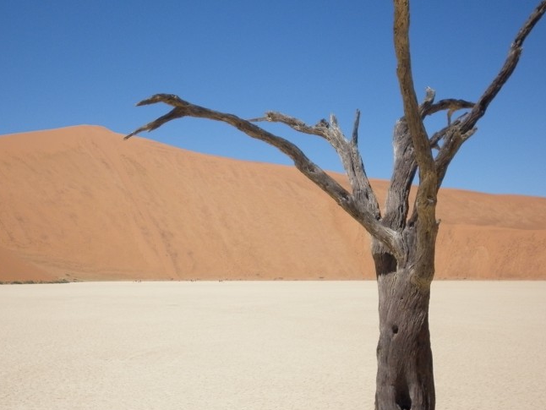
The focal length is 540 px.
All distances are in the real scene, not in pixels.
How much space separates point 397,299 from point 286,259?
52.6m

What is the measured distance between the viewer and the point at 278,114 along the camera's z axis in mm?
4858

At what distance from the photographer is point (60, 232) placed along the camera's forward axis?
49074 mm

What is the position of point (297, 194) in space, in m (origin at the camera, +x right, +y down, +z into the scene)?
(3.18, -1.33, 71.41)

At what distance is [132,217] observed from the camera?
5461cm

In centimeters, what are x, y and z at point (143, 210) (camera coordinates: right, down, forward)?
(-1392, 64, 5671)

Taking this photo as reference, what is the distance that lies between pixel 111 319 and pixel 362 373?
9.04m

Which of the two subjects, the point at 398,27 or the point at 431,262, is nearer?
the point at 398,27

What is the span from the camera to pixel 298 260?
2235 inches

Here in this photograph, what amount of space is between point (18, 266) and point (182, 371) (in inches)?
1319

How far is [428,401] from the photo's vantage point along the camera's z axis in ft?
14.1

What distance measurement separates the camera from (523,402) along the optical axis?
7.96 metres

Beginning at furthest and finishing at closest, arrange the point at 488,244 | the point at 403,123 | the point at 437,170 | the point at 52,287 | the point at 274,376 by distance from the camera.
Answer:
the point at 488,244
the point at 52,287
the point at 274,376
the point at 403,123
the point at 437,170

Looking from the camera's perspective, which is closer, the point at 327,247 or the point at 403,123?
the point at 403,123

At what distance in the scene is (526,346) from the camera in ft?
42.9

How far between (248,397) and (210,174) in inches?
2515

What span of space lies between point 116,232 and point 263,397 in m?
46.4

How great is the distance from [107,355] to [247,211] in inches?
2118

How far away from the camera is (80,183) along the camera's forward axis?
186ft

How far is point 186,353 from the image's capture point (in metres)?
10.9

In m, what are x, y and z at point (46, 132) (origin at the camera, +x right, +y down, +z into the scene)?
(-29.03, -9.30, 66.66)

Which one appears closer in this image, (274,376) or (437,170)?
(437,170)

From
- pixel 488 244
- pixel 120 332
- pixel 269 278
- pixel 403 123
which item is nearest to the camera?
pixel 403 123
